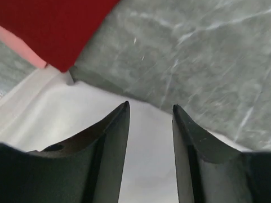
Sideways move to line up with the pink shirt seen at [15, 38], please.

12 cm left

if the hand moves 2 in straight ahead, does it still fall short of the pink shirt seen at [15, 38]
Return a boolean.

true

